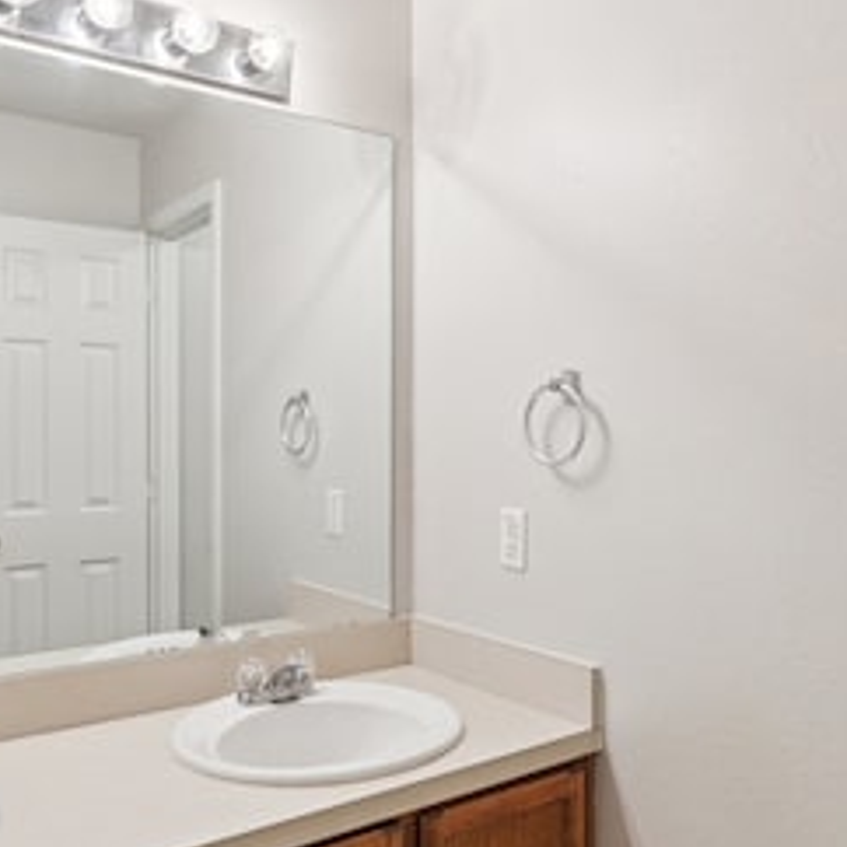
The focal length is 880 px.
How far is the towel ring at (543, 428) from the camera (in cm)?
164.5
